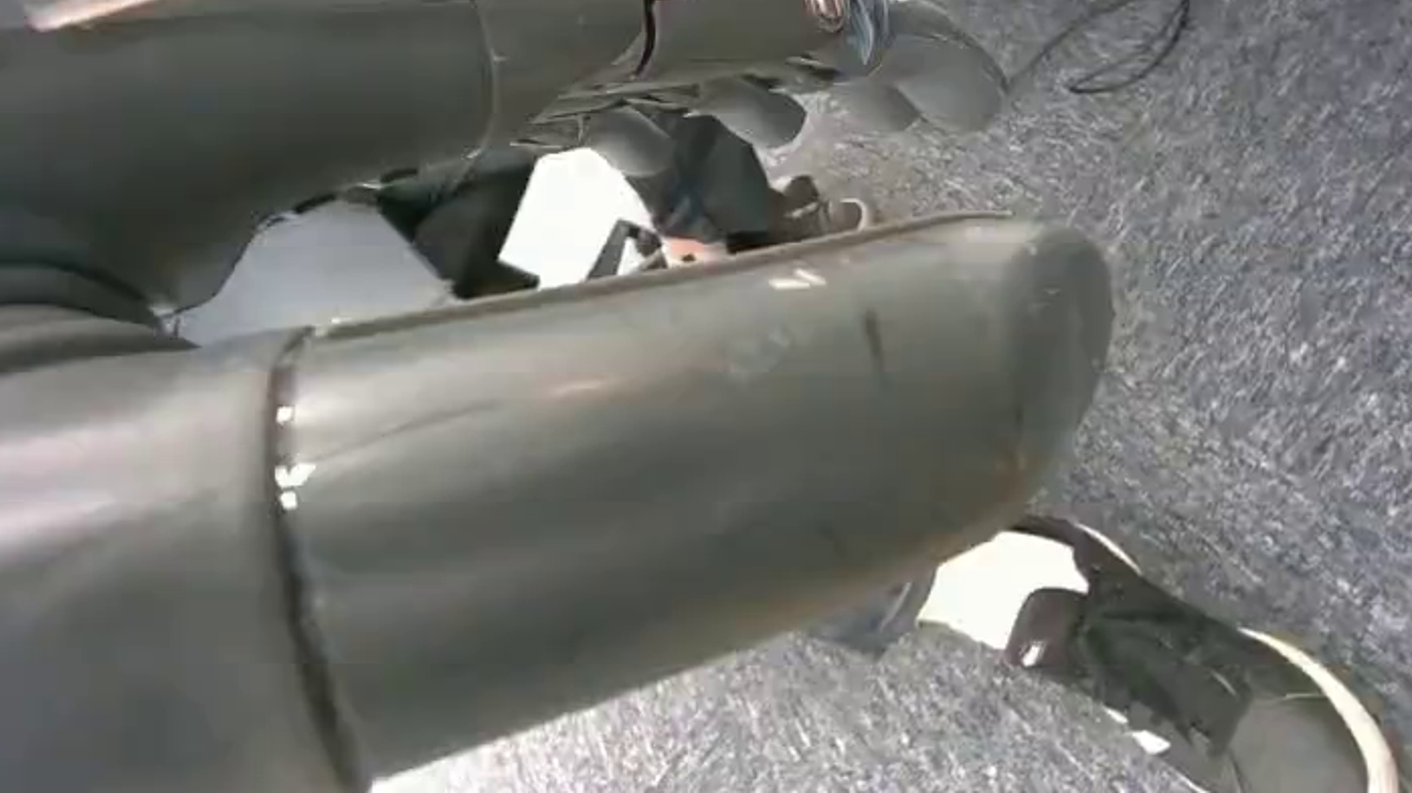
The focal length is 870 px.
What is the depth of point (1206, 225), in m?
0.683
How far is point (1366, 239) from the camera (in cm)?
58.9
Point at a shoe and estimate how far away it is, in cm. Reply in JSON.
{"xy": [1226, 700], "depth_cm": 48.5}
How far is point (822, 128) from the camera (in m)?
1.145
